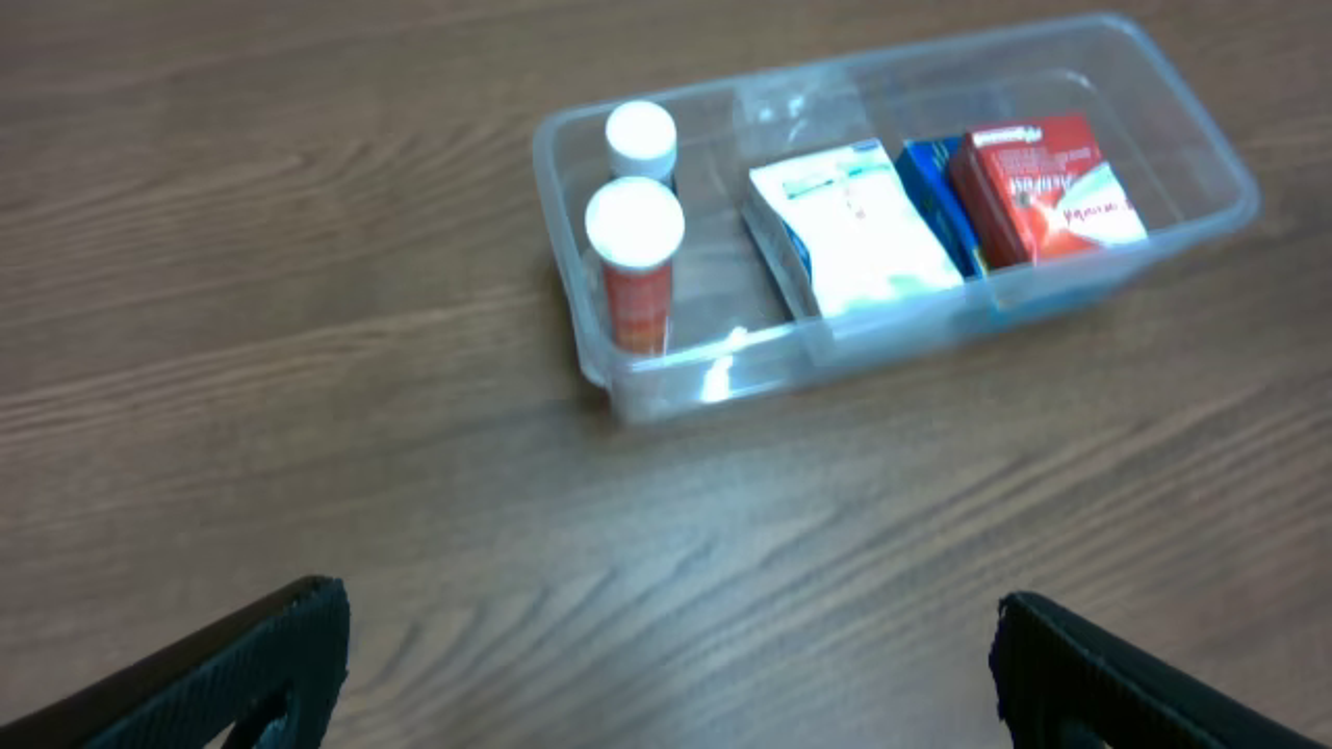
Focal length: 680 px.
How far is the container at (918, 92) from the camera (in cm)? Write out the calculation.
Physical size: about 15.3 cm
Edge pixels: (866, 52), (934, 348)
Apparent size = sqrt((934 - 866)^2 + (348 - 52)^2) = 304 px
Depth = focal length * physical size / apparent size = 680 * 15.3 / 304 = 34.2 cm
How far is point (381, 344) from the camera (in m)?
0.360
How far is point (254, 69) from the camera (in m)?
0.425
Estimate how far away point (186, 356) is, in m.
0.351
